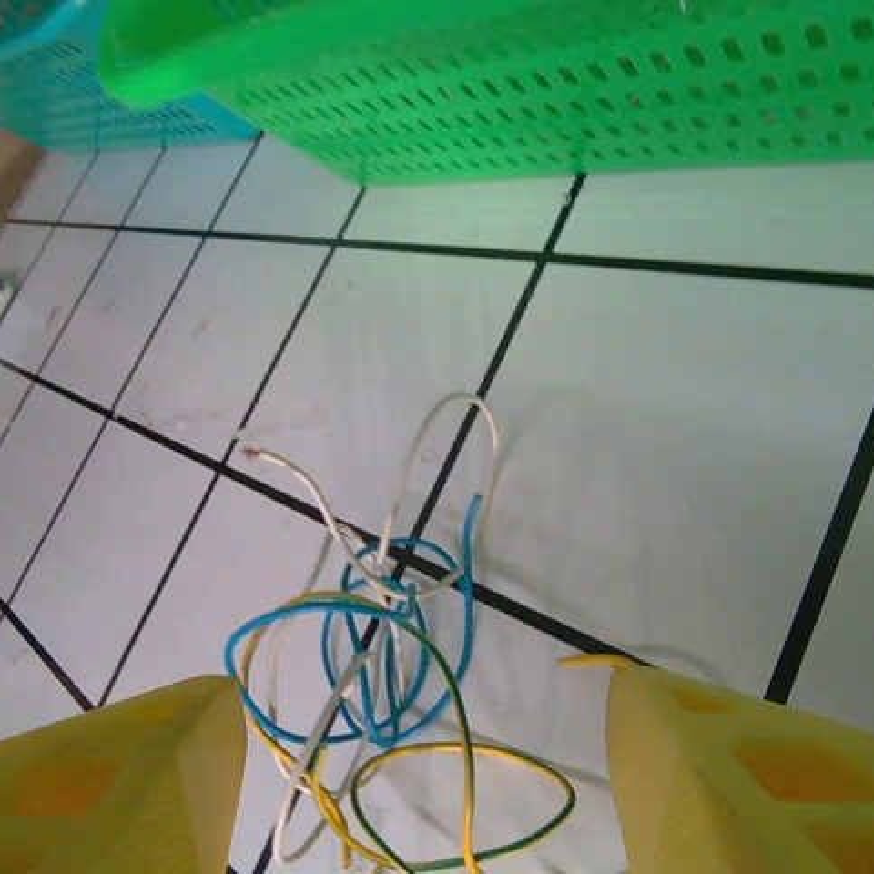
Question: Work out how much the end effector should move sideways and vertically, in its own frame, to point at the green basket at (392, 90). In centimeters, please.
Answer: 0.6 cm left, 7.2 cm up.

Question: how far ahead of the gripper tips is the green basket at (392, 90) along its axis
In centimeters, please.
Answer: 14.6 cm.

